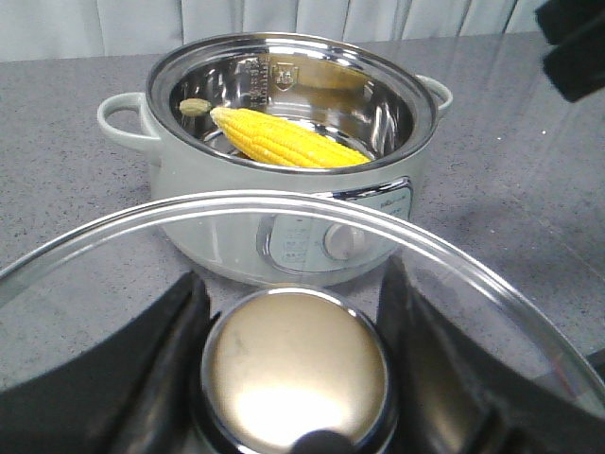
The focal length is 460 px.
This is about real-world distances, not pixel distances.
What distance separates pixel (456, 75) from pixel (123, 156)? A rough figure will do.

0.56 metres.

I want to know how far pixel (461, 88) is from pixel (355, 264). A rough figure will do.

0.56 metres.

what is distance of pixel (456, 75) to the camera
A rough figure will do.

0.78 metres.

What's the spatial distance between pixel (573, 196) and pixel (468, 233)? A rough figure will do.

0.17 metres.

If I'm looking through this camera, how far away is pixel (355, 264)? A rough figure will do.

0.28 metres.

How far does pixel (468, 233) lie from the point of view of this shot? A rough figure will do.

0.47 metres.

